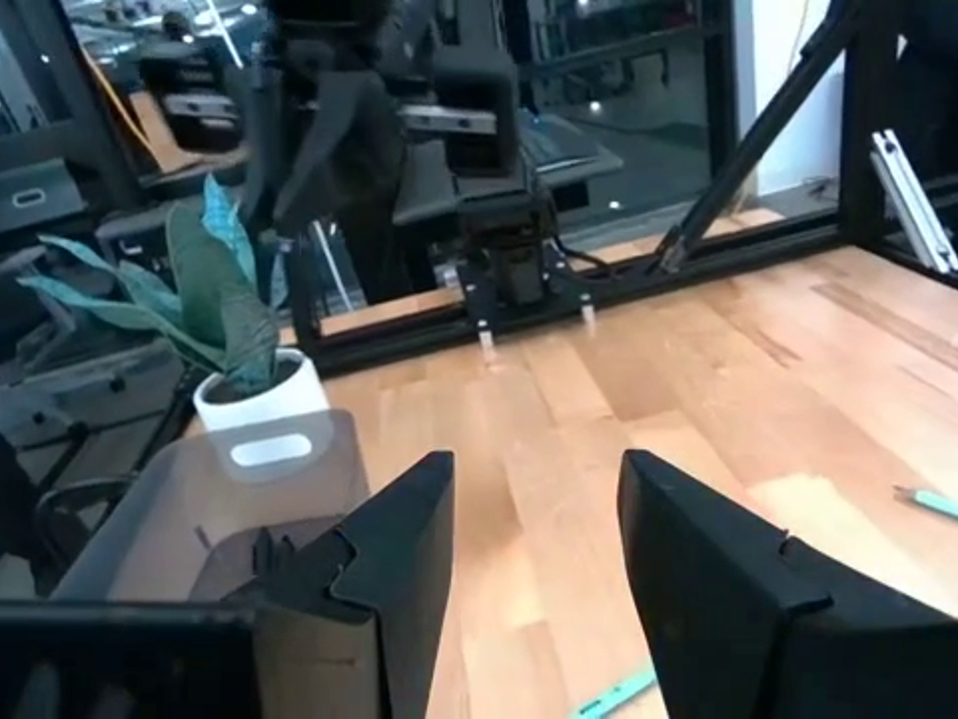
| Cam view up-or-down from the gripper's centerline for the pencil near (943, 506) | down |
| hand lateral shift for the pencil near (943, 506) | right: 0.242m |
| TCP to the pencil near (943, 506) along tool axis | 0.208m |
